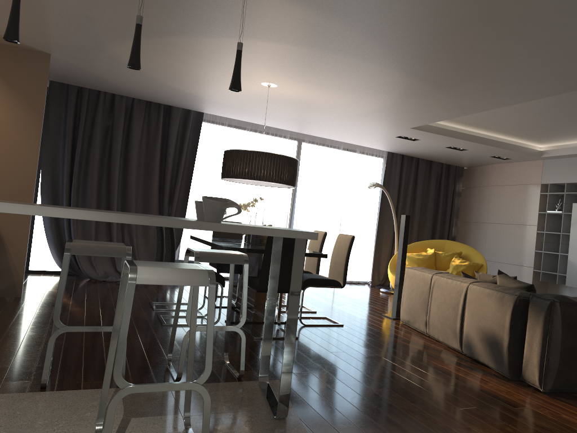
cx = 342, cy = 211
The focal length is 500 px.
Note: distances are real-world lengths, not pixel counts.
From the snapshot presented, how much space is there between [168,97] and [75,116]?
1336 millimetres

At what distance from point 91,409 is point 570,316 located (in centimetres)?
311

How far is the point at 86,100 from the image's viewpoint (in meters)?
6.64

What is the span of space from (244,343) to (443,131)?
491cm

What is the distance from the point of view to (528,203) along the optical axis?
8.44m

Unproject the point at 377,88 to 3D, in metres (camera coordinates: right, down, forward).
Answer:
(0.36, -1.27, 5.10)

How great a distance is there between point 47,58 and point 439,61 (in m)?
3.97

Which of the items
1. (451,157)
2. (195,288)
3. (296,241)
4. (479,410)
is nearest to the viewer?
(195,288)

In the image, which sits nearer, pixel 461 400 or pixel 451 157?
pixel 461 400

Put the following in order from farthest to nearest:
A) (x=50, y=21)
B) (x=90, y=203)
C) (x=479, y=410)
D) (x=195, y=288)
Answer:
(x=90, y=203) → (x=50, y=21) → (x=479, y=410) → (x=195, y=288)

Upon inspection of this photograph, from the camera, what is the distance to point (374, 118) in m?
6.48

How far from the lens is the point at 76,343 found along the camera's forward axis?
142 inches

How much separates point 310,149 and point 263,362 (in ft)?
19.5

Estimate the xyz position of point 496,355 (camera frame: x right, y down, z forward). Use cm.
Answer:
(122, 115, 396)

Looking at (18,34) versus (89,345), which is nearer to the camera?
(18,34)

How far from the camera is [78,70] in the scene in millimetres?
5619

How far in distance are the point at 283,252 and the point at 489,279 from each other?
1959 millimetres

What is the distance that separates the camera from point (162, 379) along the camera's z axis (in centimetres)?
304

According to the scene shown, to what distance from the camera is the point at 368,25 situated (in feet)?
11.7

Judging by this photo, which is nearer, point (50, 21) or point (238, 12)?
point (238, 12)

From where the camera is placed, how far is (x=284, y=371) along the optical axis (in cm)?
259

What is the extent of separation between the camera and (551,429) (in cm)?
288

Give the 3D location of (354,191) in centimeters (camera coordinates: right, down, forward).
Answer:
(21, -37, 922)
